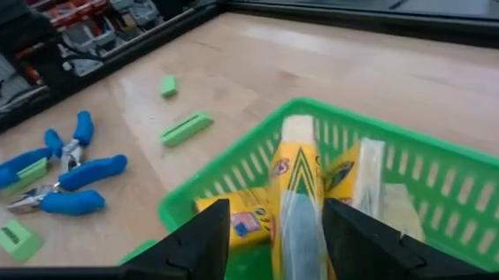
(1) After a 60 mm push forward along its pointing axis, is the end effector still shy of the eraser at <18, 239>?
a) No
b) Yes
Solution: b
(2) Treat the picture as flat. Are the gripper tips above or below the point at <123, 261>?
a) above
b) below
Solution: a
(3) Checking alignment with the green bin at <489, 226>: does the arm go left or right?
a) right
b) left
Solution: a
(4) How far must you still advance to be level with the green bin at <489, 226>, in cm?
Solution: 1.0 cm.
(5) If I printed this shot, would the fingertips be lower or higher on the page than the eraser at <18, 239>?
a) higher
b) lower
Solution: a
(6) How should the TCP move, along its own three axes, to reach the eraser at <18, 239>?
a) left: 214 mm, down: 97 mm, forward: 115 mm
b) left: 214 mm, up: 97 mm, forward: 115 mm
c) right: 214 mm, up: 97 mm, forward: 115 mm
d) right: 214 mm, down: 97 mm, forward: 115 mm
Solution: a
